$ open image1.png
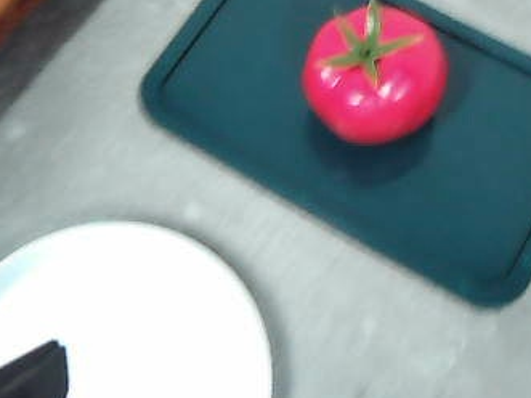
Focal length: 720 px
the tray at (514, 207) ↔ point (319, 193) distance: 5 inches.
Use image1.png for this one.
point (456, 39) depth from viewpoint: 18 inches.
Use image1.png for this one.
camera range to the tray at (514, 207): 16 inches.
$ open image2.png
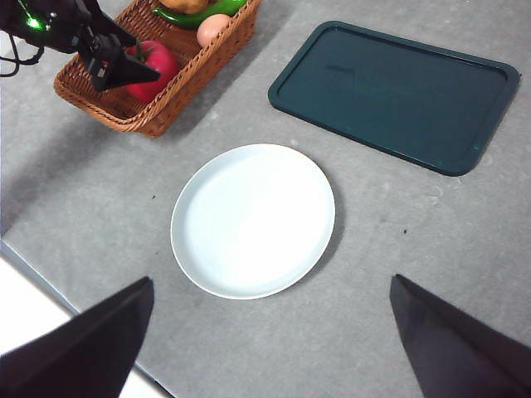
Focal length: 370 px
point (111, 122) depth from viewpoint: 18 inches.
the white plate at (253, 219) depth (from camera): 17 inches.
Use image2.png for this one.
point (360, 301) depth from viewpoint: 14 inches.
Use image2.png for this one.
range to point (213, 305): 15 inches.
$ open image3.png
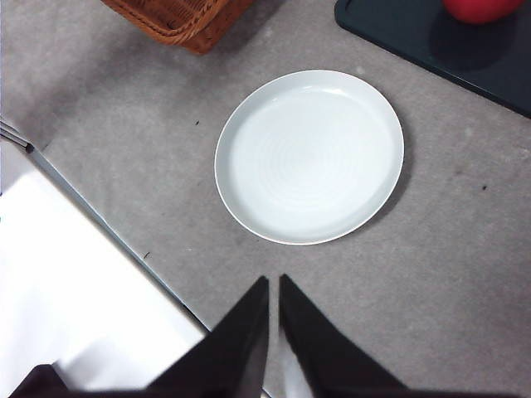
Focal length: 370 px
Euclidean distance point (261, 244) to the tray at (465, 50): 11 inches.
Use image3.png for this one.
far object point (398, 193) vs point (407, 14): Point (407, 14).
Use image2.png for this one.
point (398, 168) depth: 16 inches.
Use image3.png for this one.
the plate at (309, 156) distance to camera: 15 inches.
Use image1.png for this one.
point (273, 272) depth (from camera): 17 inches.
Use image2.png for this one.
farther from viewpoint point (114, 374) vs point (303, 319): Point (303, 319).
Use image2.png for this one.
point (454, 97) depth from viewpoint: 17 inches.
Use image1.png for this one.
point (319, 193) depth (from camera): 17 inches.
